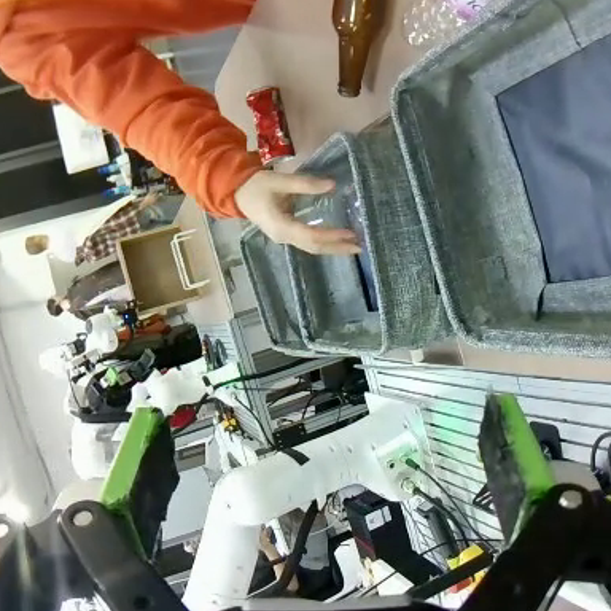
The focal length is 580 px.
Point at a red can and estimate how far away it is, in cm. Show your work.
Location: (269, 121)
Opposite edges: (260, 90), (278, 158)
Size in the image = √((278 - 260)² + (158 - 90)²) = 70 px
Physical size ≈ 11.5 cm
Distance = focal length × physical size / size in the image = 580 × 11.5 / 70 = 95.3 cm
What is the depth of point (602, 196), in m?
0.37
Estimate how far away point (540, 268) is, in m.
0.45
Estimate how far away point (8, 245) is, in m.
5.37
